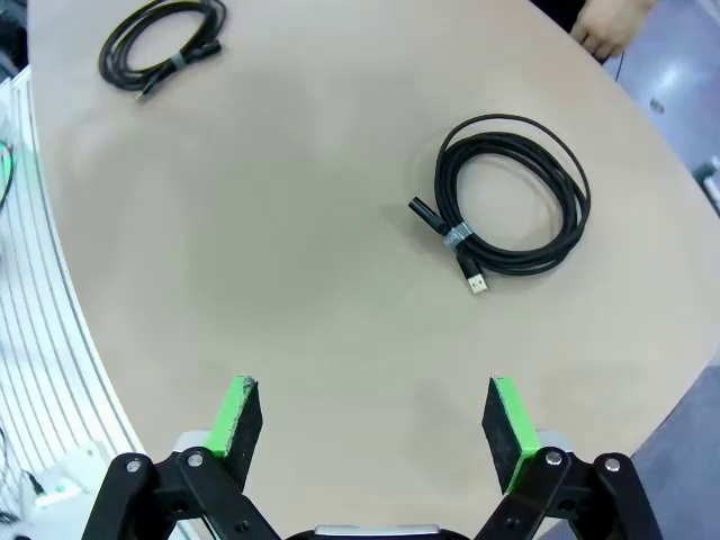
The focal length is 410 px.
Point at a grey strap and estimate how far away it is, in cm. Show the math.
Pixel: (461, 231)
Edges: (447, 246), (467, 225)
Size in pixels = sqrt((467 - 447)^2 + (246 - 225)^2) = 29 px
True size: about 2.2 cm
Distance = focal length * true size / size in pixels = 410 * 2.2 / 29 = 31.1 cm
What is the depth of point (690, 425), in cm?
105.0
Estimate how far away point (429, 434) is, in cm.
28.5
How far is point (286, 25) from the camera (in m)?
0.38
